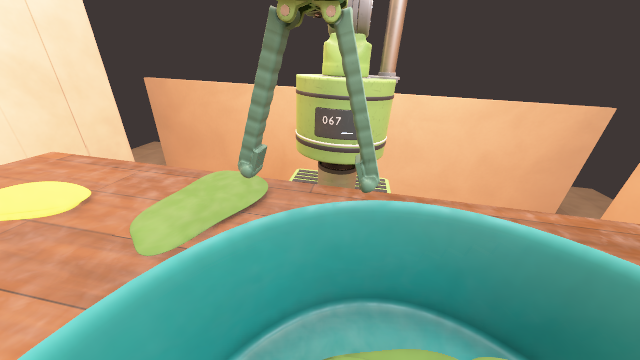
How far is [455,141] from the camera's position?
1.76 meters

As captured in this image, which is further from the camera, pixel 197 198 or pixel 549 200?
pixel 549 200

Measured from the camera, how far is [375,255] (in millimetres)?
318

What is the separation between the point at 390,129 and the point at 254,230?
174.1cm

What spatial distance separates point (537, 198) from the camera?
1.83 metres

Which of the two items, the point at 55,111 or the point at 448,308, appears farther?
the point at 55,111

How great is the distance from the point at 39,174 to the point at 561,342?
3.981ft

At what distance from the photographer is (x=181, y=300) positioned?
20.1 centimetres

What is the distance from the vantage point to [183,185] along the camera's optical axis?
2.219ft

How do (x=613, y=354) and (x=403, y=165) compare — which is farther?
(x=403, y=165)

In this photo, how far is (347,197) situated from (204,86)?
1.83 metres

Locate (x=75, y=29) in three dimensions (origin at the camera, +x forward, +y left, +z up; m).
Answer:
(1.446, 1.530, 0.942)

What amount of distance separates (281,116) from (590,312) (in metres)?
1.90

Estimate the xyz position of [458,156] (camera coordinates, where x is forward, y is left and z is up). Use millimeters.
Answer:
(1801, -1080, 183)

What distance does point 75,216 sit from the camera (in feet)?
1.72

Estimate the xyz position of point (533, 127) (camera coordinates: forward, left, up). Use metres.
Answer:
(1.628, -1.505, 0.370)

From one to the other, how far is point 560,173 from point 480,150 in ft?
1.98

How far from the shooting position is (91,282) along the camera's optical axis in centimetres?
37.3

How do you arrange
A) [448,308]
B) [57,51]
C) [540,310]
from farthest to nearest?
[57,51] > [448,308] > [540,310]

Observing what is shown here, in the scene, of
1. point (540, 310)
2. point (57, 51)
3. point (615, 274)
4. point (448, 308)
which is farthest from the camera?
point (57, 51)

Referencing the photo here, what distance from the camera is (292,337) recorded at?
307 millimetres

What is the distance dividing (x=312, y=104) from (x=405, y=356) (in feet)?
2.13

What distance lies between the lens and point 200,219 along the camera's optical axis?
0.52 metres
